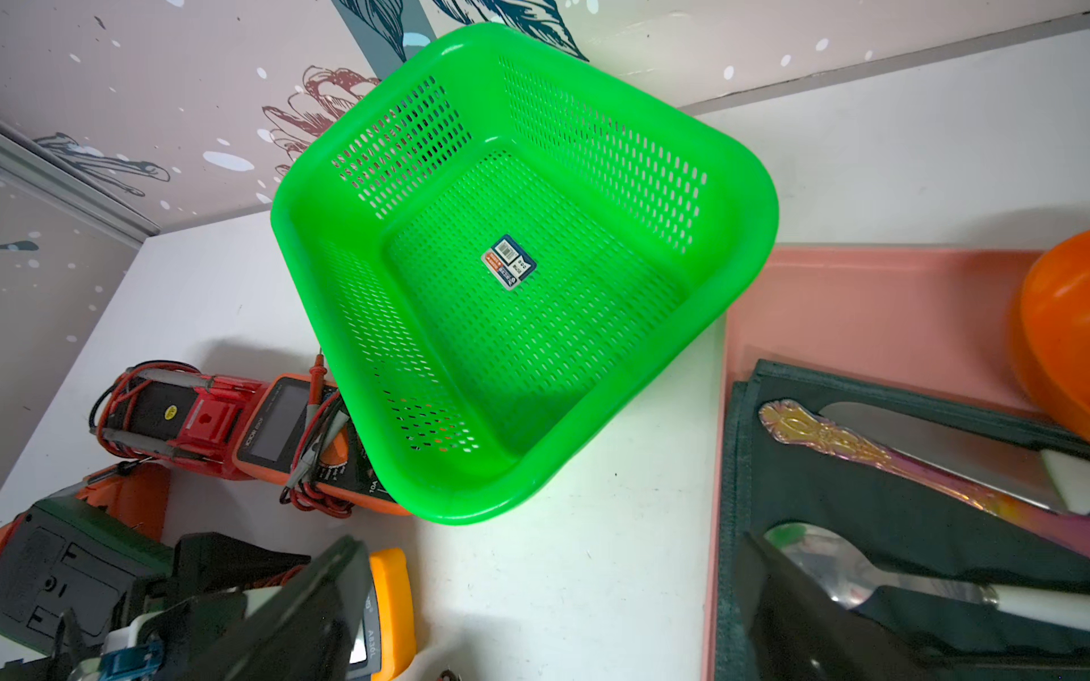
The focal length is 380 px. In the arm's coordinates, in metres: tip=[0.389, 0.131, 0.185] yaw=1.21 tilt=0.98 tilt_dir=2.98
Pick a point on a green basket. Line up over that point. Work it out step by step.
Green basket: pixel (608, 152)
Spot straight below the gripper: (625, 555)
Gap right in the image ≈ 0.016 m, ignoring height (the point only appears left of the landing spot because of the viewpoint)
Gap up in the image ≈ 0.263 m
Image right, in the arm's axes = (cos(yaw), sin(yaw)) = (cos(1.21), sin(1.21)) = (0.353, 0.936)
Image up, in the arm's axes = (-sin(yaw), cos(yaw)) = (-0.936, 0.353)
Move = gap right * image right + gap up * image up = 0.016 * (0.353, 0.936) + 0.263 * (-0.936, 0.353) = (-0.241, 0.108) m
Goal = tip + move = (0.389, 0.131) + (-0.241, 0.108) = (0.148, 0.239) m
Distance to move = sqrt((-0.241)^2 + 0.108^2) = 0.264 m
Lined up to begin with (within 0.02 m)? 0.264 >= 0.02, so no
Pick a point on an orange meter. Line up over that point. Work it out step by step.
Orange meter: pixel (296, 425)
Spot straight below the gripper: (625, 555)
Gap right in the image ≈ -0.251 m
Gap up in the image ≈ 0.083 m
Image right, in the arm's axes = (cos(yaw), sin(yaw)) = (cos(1.21), sin(1.21)) = (0.353, 0.936)
Image up, in the arm's axes = (-sin(yaw), cos(yaw)) = (-0.936, 0.353)
Move = gap right * image right + gap up * image up = -0.251 * (0.353, 0.936) + 0.083 * (-0.936, 0.353) = (-0.166, -0.206) m
Goal = tip + move = (0.389, 0.131) + (-0.166, -0.206) = (0.223, -0.075) m
Distance to move = sqrt((-0.166)^2 + (-0.206)^2) = 0.265 m
Lined up to begin with (within 0.02 m)? 0.265 >= 0.02, so no
